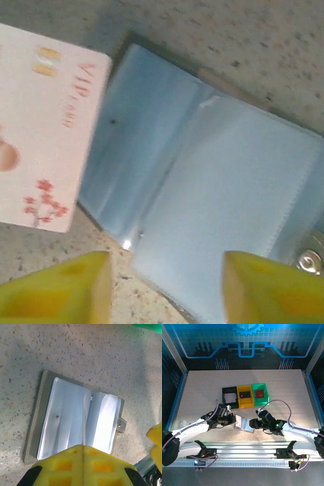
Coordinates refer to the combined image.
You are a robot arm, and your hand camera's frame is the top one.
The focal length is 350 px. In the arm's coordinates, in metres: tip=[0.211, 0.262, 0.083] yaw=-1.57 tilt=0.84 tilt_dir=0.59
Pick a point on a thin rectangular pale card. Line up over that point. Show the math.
Thin rectangular pale card: at (25, 136)
Going straight down, the gripper lands at: (249, 247)
Error right in the picture: about -0.072 m
Error up in the picture: about 0.046 m
Picture right, in the arm's axes = (cos(yaw), sin(yaw)) = (cos(-1.57), sin(-1.57)) = (0.001, -1.000)
Picture up, in the arm's axes = (-sin(yaw), cos(yaw)) = (1.000, 0.001)
Move = error right * picture right + error up * picture up = -0.072 * (0.001, -1.000) + 0.046 * (1.000, 0.001) = (0.046, 0.072) m
New position = tip + move = (0.211, 0.262) + (0.046, 0.072) = (0.257, 0.334) m
Distance to move = sqrt(0.046^2 + 0.072^2) = 0.085 m
Already lined up (within 0.02 m)? 0.085 >= 0.02, so no
